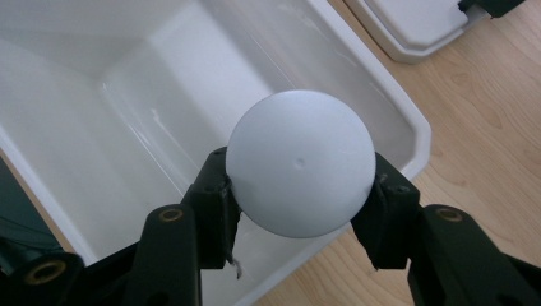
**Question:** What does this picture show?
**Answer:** A black two-fingered gripper holds a pale, round object above an empty white tray on a wood-grain surface.

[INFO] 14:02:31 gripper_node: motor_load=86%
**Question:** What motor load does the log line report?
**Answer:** The log line reports a motor load of 86%.

**Question:** Work out how far the pale ball near <300, 163> is from point <327, 77>. In centimeters, please.
**Answer:** 17.0 centimeters

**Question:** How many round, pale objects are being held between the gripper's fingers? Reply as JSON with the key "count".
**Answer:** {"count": 1}

